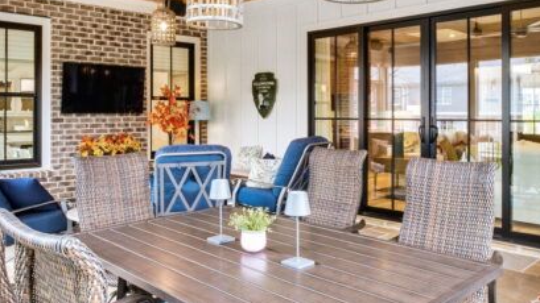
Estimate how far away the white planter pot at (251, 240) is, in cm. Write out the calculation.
Edges: (239, 240), (267, 240)
Real size: about 11.8 cm
Apparent size = 267 - 239 = 28 px
Focal length: about 470 px
Distance = focal length * real size / apparent size = 470 * 11.8 / 28 = 198.1 cm
